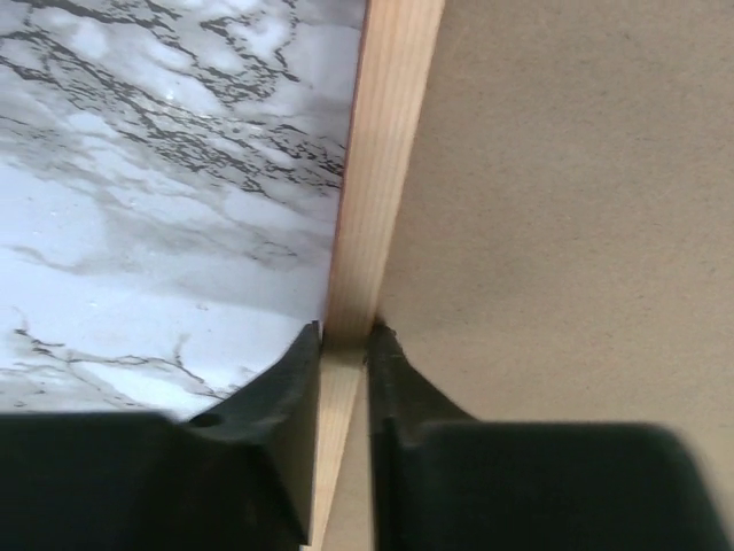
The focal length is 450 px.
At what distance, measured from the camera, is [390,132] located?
10.8 centimetres

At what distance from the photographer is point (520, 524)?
3.0cm

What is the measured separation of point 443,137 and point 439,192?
1.6 cm

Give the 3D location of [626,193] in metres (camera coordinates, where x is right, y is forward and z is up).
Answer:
(0.074, 0.129, 0.025)

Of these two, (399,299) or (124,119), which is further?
(399,299)

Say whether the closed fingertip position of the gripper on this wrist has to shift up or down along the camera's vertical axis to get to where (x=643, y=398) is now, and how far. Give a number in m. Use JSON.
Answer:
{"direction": "down", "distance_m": 0.033}

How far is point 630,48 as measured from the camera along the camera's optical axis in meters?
0.104

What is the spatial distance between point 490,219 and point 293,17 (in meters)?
0.074

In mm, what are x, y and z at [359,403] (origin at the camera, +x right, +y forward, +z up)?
(-4, 188, -51)

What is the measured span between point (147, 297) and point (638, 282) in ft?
0.542

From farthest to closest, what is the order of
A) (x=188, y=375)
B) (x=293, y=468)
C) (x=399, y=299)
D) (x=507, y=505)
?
(x=188, y=375) → (x=399, y=299) → (x=293, y=468) → (x=507, y=505)

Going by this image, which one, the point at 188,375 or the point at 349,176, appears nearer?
the point at 349,176

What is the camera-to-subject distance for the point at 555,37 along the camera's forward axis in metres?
0.101

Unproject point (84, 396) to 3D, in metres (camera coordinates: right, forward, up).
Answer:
(-0.116, 0.181, -0.047)

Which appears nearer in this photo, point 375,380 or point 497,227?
point 375,380

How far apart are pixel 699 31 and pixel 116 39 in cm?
13.4

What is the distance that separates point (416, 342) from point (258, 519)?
108mm

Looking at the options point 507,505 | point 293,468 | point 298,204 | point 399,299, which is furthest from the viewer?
point 399,299

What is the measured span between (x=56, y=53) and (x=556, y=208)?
133 mm

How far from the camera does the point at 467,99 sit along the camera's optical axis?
4.30 inches

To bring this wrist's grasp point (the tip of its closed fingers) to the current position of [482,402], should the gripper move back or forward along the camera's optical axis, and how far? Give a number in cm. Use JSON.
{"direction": "forward", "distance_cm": 4.0}

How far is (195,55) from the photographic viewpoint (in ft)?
0.338

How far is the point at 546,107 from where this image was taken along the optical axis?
0.366 feet

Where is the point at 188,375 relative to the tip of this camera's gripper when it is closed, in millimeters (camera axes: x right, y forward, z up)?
(-65, 26, -18)

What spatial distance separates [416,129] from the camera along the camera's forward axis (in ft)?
0.371

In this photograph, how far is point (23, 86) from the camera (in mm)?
106

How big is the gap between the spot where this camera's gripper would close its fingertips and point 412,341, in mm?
26
